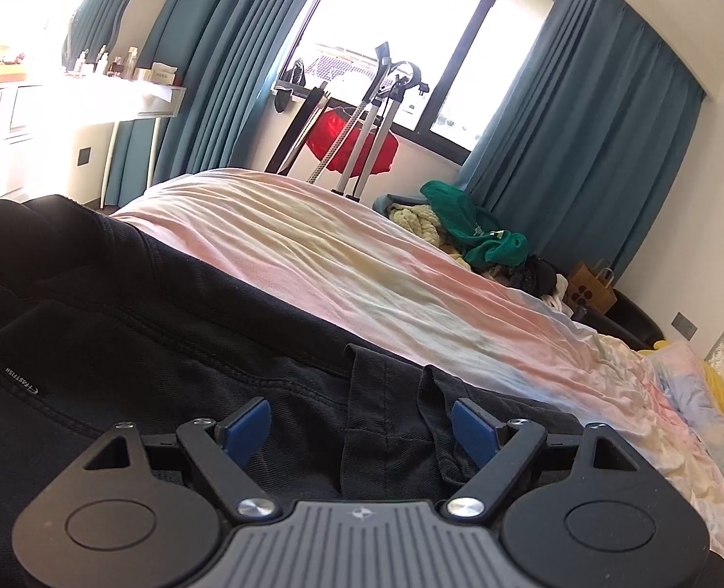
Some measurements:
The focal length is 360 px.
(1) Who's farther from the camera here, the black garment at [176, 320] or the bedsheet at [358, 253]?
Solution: The bedsheet
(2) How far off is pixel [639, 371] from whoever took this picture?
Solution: Around 846 millimeters
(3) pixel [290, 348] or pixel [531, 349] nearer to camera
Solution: Pixel [290, 348]
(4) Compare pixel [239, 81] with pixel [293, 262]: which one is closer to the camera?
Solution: Pixel [293, 262]
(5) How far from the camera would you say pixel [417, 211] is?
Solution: Around 1717 millimeters
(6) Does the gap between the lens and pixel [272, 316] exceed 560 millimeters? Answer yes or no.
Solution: No
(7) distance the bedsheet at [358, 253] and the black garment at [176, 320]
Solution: Around 388 millimeters
